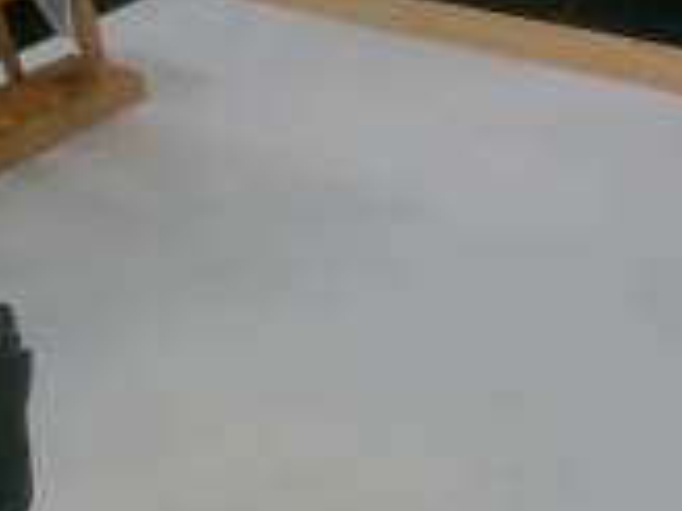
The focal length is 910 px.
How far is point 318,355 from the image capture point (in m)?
0.32

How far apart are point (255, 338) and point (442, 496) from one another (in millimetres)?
100

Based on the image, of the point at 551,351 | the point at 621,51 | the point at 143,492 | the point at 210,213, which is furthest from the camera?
the point at 621,51

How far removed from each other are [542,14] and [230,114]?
1.27m

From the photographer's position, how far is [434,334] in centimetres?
31.7

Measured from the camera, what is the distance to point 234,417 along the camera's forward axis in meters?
0.29

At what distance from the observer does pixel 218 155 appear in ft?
1.47

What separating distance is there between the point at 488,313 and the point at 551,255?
4.2 cm

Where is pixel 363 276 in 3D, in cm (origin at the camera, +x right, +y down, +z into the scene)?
(0.9, 0.8, 35.1)

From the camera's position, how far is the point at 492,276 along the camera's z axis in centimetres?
34.1

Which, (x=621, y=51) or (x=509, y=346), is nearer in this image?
(x=509, y=346)

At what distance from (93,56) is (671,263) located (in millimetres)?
329

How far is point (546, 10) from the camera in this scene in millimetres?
1617

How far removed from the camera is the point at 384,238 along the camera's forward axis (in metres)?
0.37

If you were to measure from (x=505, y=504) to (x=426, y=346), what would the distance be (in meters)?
0.07

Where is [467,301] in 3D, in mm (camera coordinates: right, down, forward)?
(47, 17, 330)

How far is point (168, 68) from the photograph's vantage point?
54.7cm

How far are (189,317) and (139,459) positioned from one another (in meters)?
0.07

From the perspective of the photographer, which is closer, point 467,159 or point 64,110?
point 467,159

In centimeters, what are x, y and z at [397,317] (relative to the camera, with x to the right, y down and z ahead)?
(2.1, 2.3, 32.6)

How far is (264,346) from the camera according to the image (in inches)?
12.70

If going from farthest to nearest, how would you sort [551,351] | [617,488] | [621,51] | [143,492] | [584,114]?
1. [621,51]
2. [584,114]
3. [551,351]
4. [143,492]
5. [617,488]
